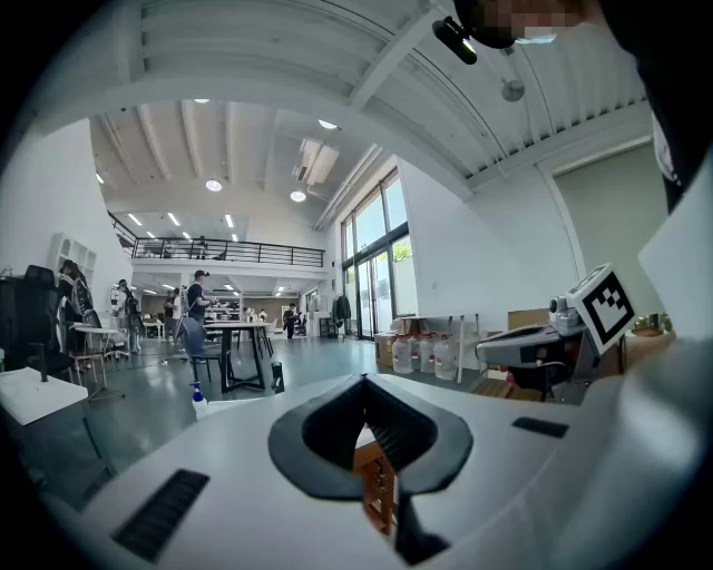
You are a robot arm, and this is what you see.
the surface at (467, 317) z distance from camera:
2.05 metres
the surface at (498, 351) z distance from camera:
0.14 metres
the surface at (324, 334) z distance from camera:
6.09 metres
the surface at (448, 381) z distance from camera:
1.63 metres
the surface at (411, 215) z distance from camera:
2.96 metres
the surface at (344, 303) z distance from camera:
5.05 metres
line length the surface at (324, 334) to the surface at (436, 284):
4.70 metres
